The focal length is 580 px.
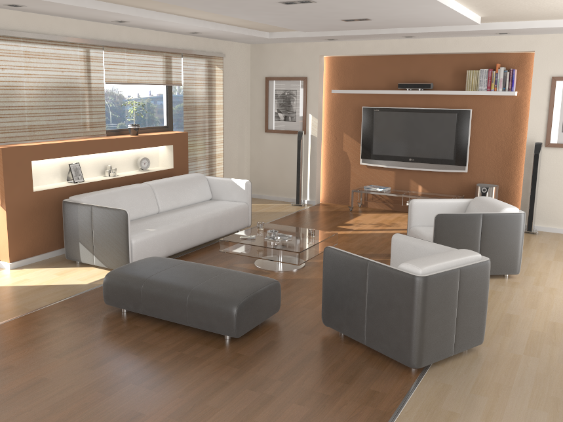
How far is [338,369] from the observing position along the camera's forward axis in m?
3.80

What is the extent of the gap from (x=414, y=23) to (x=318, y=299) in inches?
130

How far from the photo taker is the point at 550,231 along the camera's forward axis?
7660 mm

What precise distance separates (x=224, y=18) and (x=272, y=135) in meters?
3.00

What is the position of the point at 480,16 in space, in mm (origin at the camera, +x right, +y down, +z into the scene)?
(2148, -2104, 6292)

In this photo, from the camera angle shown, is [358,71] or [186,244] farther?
[358,71]

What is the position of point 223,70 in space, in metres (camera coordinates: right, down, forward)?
(-0.88, -2.12, 8.70)

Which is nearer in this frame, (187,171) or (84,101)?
(84,101)

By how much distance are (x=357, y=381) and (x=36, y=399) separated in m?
1.91

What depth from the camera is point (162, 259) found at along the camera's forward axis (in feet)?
16.2

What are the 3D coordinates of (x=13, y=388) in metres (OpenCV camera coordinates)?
(-1.61, 1.06, 3.47)

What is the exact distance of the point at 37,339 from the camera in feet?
13.6

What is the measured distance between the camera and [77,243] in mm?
5791

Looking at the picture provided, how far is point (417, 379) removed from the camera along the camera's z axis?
3691 mm

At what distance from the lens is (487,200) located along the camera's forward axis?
5960 millimetres

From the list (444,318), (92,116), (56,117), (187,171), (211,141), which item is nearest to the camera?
(444,318)

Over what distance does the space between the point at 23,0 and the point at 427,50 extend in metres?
5.26

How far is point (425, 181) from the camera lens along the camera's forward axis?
861 centimetres

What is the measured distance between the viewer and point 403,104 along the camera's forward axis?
8.57 m

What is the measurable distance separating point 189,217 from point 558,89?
15.9 feet

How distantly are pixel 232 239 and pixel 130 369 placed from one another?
7.43 ft

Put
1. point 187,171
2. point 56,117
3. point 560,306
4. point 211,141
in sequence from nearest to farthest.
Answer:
point 560,306 < point 56,117 < point 187,171 < point 211,141

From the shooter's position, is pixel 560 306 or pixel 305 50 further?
pixel 305 50
